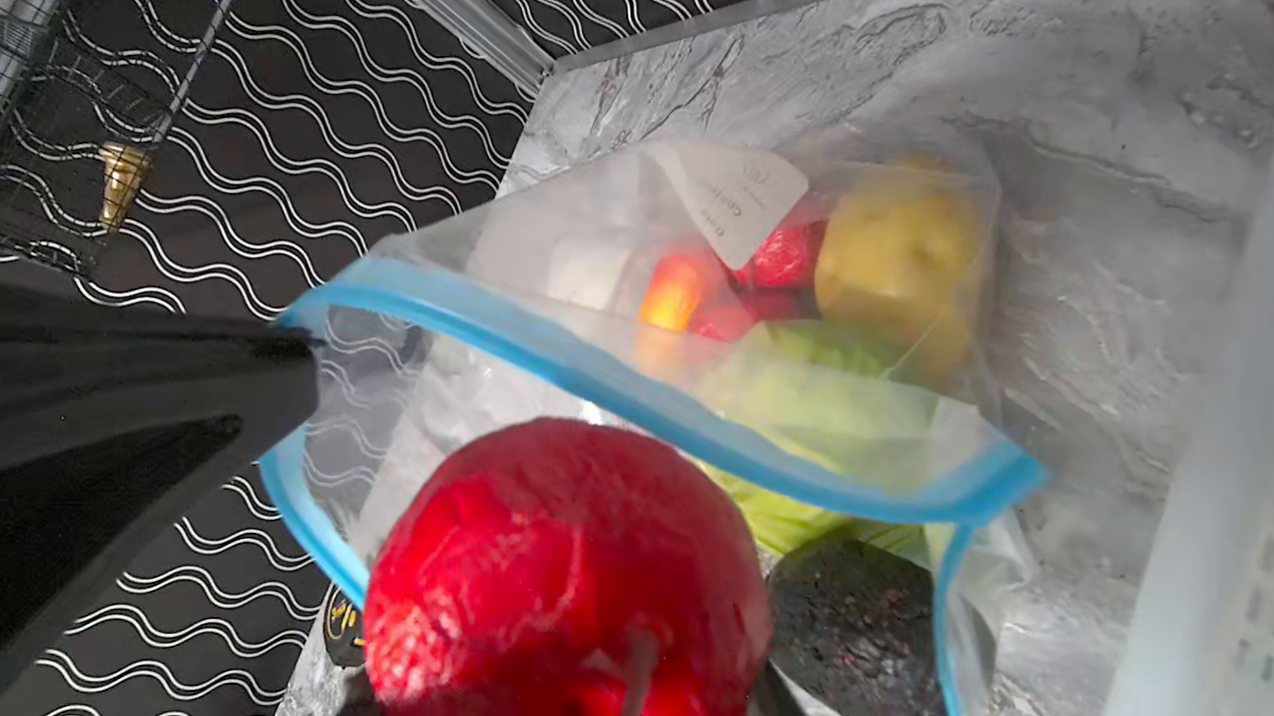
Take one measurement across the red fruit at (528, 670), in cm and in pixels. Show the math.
Actual size ≈ 4.7 cm
Endpoints: (363, 640), (748, 712)
Size in pixels = sqrt((748 - 363)^2 + (712 - 640)^2) = 392 px
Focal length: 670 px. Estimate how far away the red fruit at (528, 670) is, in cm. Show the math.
Depth = focal length * actual size / size in pixels = 670 * 4.7 / 392 = 8.0 cm
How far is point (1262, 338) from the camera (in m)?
0.15
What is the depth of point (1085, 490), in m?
0.24
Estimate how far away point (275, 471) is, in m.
0.14
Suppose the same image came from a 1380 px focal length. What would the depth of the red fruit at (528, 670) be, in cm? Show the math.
Depth = focal length * actual size / size in pixels = 1380 * 4.7 / 392 = 16.5 cm
